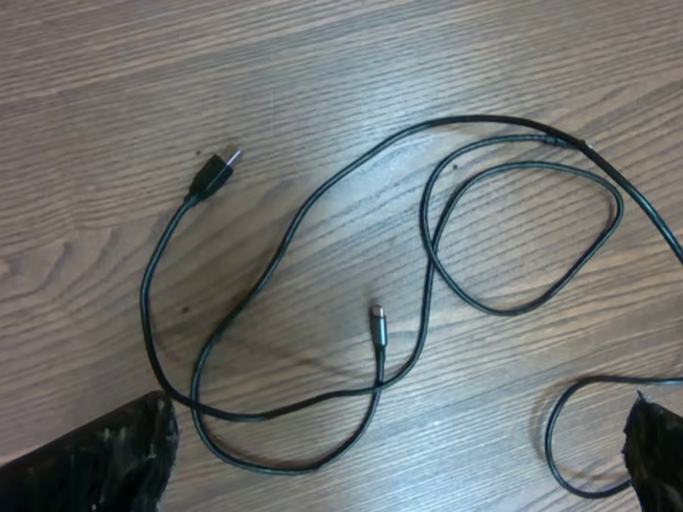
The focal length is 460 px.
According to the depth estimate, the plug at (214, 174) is 0.30 meters from the camera.
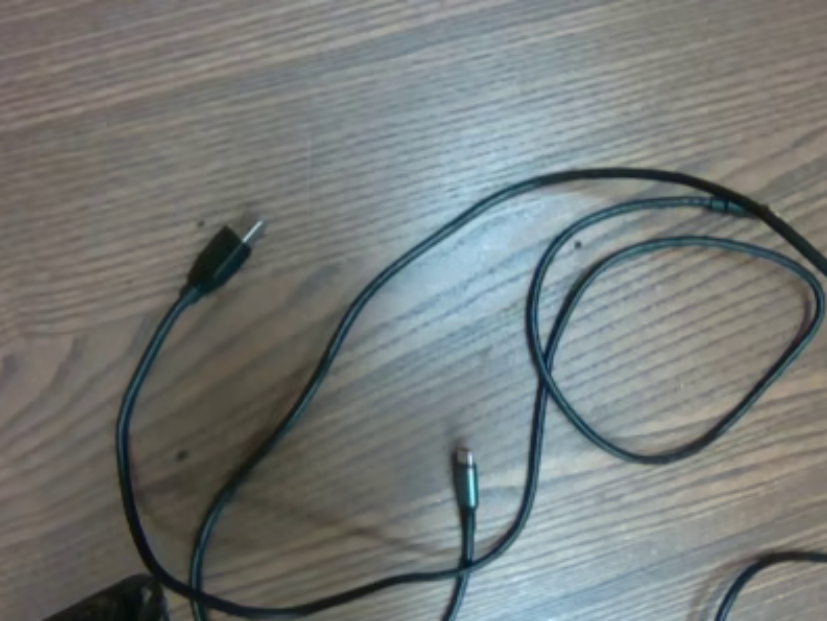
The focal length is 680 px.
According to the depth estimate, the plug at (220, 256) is 0.30 meters from the camera.
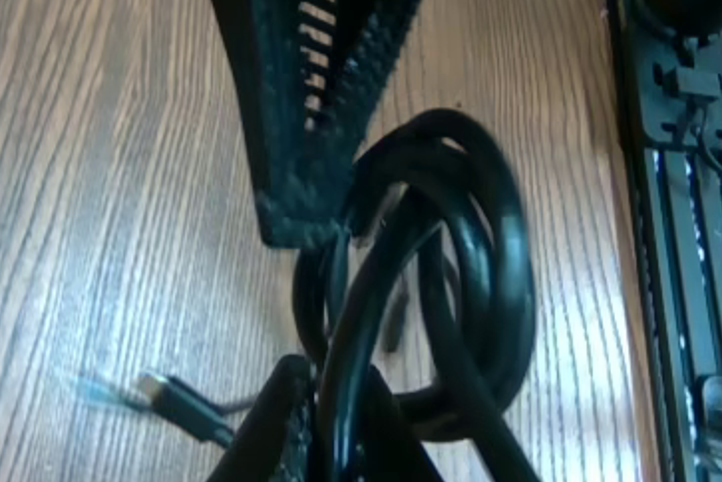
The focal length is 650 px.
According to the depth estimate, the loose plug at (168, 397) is 0.31 meters from the camera.
